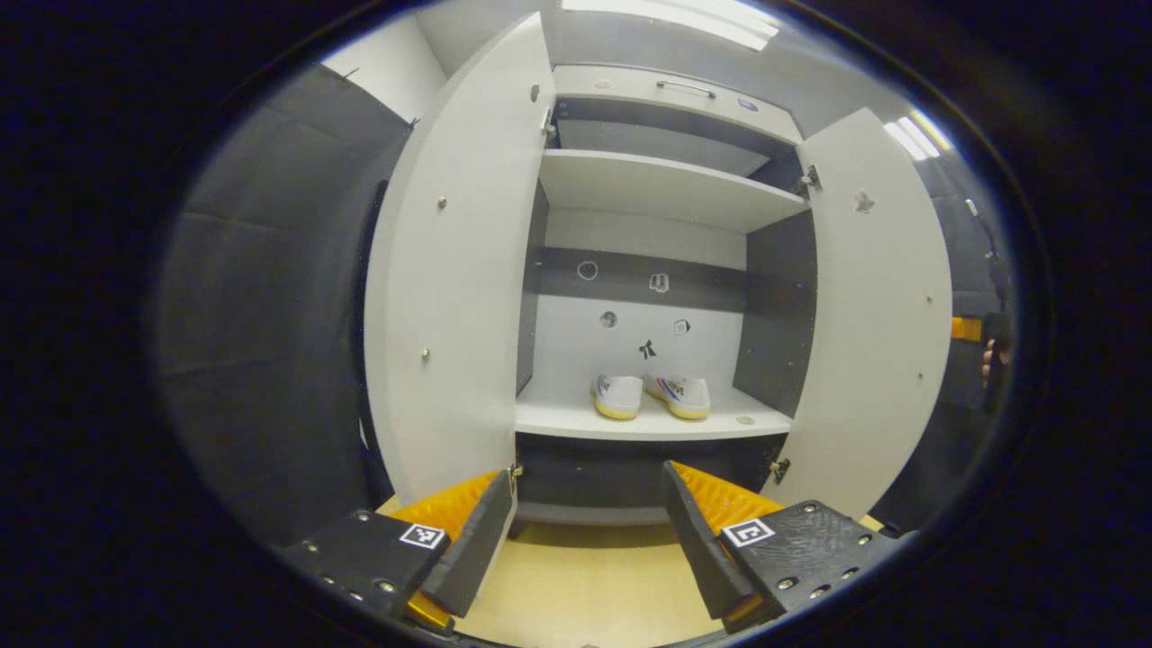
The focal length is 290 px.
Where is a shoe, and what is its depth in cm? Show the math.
Pixel: (617, 390)
Opposite edges: (594, 396), (640, 398)
Span in the image = √((640 - 594)² + (398 - 396)²) = 46 px
True span ≈ 7.4 cm
Distance from the camera = focal length × true span / span in the image = 290 × 7.4 / 46 = 46.7 cm
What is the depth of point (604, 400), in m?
0.443
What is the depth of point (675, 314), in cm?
64.7
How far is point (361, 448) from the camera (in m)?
0.803
